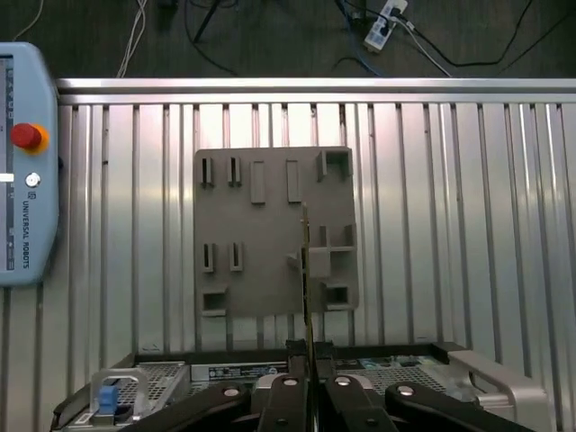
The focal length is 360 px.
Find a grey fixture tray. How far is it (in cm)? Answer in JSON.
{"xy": [250, 191], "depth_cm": 46.4}
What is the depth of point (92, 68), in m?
1.320
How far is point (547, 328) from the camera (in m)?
0.481
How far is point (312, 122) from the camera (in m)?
0.493
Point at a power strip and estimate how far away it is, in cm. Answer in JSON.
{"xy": [381, 31], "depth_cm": 136.4}
